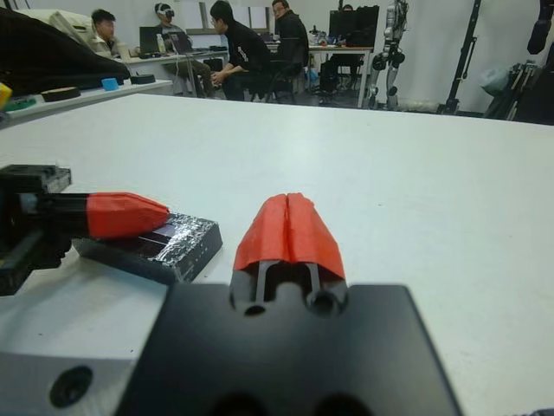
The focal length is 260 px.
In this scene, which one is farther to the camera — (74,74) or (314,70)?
(314,70)

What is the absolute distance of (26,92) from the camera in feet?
2.758

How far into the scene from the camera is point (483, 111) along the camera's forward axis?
97.37 inches

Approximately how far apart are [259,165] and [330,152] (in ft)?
0.380

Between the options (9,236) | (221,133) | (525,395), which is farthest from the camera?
(221,133)

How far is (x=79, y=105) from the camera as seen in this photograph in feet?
2.584

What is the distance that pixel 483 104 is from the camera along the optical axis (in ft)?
8.022

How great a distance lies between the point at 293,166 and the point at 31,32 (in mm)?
1133

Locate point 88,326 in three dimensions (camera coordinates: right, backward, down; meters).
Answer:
(-0.125, -0.163, 0.065)

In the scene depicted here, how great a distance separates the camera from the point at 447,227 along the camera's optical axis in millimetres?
239

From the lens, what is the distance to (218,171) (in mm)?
355

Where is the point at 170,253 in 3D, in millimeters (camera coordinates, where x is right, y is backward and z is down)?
(-83, -186, 21)

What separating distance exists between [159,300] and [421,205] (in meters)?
0.256

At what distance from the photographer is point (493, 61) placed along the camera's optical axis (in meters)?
2.265

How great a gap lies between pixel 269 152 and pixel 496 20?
9.809 ft

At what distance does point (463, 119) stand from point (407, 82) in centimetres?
260.6

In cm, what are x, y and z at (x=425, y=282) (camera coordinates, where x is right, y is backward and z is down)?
(10.1, -18.6, 4.1)

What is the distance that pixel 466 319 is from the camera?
0.525ft

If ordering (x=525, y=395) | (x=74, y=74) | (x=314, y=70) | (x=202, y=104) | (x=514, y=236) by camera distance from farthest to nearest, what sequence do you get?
(x=314, y=70)
(x=74, y=74)
(x=202, y=104)
(x=514, y=236)
(x=525, y=395)

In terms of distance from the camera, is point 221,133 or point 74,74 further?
point 74,74

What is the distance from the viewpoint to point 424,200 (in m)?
0.278

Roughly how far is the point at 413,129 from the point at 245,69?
213.6 cm

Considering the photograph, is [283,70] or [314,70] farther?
[314,70]
